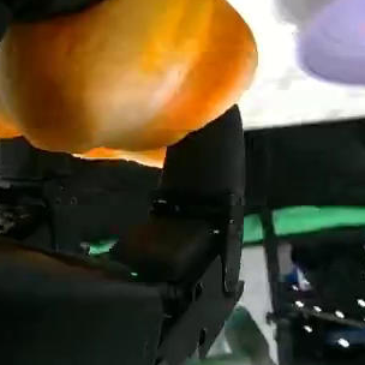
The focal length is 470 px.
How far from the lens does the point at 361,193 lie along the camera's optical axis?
0.863 meters

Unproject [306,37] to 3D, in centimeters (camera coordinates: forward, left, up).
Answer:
(23.2, -6.1, 7.1)

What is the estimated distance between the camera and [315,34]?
0.245 m

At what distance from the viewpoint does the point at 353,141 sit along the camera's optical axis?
2.785 feet

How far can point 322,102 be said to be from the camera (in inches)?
17.60

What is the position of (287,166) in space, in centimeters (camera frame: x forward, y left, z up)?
(82.7, -18.2, 2.9)

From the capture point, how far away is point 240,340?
1330mm

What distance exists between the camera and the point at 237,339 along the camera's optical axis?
133.0 cm

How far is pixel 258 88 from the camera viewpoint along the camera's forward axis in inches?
14.51

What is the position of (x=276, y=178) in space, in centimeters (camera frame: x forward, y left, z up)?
(82.7, -16.3, 0.8)

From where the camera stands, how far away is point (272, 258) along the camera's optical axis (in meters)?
0.881

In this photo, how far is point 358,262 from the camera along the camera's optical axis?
372.0 cm
